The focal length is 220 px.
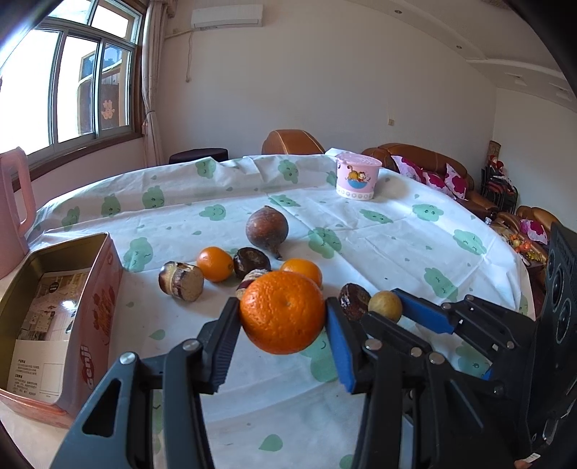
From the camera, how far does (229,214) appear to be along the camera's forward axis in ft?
1.116

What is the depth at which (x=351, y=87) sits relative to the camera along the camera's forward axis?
201.0cm

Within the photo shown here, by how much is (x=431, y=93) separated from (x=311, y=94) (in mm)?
1862

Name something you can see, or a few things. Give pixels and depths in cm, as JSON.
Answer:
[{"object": "tin box", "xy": [97, 307], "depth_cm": 12.8}]

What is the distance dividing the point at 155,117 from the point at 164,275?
7.852ft

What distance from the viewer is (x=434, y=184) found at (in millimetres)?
1981

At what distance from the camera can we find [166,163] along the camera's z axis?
7.073 feet

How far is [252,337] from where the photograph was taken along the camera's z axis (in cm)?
10.2

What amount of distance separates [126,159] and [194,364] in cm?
217.2

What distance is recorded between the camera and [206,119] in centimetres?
203.9

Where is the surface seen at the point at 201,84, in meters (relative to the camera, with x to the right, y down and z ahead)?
(-0.885, -1.778, 1.807)

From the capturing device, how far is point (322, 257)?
25.1cm

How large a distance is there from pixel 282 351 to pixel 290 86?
102.78 inches

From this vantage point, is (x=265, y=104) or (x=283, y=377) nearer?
(x=283, y=377)

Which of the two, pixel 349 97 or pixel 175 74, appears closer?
pixel 175 74

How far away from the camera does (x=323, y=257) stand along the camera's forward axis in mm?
252

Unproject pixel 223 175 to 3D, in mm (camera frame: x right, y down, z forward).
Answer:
(-115, -141, 406)

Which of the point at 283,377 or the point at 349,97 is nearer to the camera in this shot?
the point at 283,377
